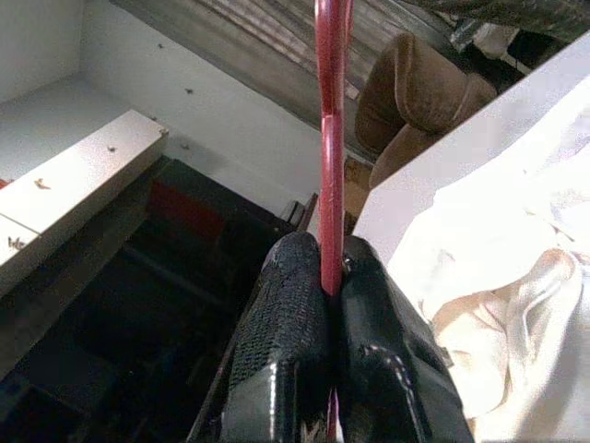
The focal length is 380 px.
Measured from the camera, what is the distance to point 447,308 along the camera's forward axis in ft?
0.770

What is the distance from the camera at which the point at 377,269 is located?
72 millimetres

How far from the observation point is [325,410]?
61 millimetres

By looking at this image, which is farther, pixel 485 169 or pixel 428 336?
pixel 485 169

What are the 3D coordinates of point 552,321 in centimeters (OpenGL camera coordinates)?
(12.3, -4.8, -17.9)

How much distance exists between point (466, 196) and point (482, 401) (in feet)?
0.644

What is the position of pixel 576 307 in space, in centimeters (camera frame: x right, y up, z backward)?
(13.2, -4.1, -17.5)

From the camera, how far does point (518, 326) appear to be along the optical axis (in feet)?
0.624

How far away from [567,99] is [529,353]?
0.755 feet

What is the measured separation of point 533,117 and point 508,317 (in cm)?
24.1

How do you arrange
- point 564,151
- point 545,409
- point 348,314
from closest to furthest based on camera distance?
point 348,314 < point 545,409 < point 564,151

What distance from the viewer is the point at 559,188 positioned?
0.224 meters

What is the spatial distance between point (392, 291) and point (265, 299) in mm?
23

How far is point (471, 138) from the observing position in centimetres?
45.3

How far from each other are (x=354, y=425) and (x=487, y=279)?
0.181 meters

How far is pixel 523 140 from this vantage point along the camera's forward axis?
33.2 centimetres

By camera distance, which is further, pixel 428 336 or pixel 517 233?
pixel 517 233

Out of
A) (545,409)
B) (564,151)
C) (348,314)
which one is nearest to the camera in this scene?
(348,314)

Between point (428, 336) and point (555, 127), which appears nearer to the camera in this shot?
point (428, 336)

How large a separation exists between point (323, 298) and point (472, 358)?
182 mm

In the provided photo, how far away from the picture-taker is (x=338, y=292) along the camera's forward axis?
0.231 ft

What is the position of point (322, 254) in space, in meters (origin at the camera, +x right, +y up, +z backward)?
(0.005, -0.006, -0.071)

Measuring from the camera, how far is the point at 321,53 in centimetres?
5.9
